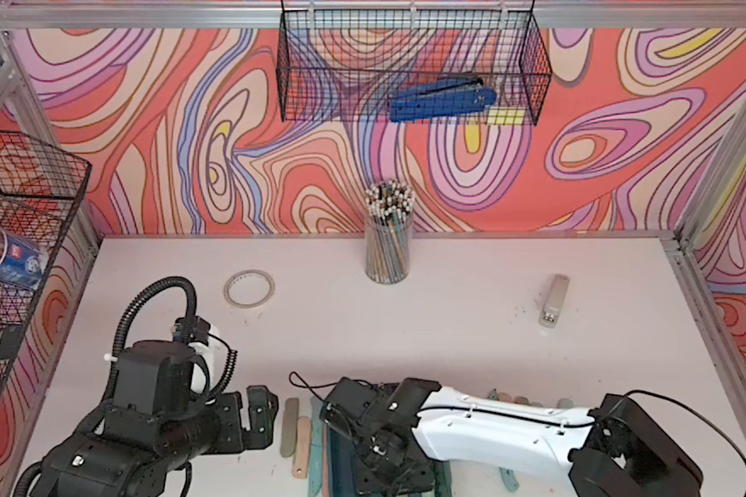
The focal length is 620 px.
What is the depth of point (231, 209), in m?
1.221
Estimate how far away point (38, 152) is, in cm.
84.7
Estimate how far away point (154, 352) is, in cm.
55.6
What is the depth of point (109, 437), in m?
0.544
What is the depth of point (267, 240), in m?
1.260
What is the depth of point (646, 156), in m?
1.141
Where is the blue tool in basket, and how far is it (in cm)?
(447, 97), 83.3 cm
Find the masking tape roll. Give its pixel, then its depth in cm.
(243, 271), 117.4 cm
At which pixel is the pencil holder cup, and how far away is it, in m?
(388, 206), 1.025 m
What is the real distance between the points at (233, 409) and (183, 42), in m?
0.621
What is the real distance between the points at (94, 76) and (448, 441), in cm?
81.4
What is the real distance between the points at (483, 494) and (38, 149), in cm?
78.8
